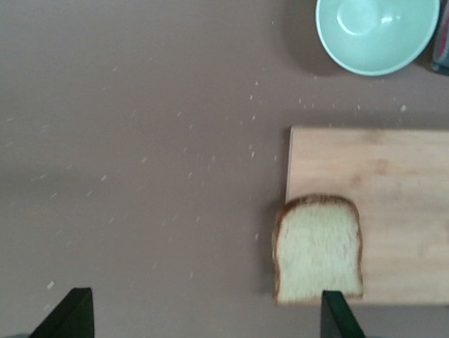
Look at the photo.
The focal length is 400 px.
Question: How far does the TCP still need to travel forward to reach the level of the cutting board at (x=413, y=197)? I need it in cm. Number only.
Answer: 32.0

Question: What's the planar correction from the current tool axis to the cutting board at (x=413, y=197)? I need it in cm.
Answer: 22.9 right and 3.0 down

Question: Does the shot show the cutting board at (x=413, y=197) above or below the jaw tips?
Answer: above

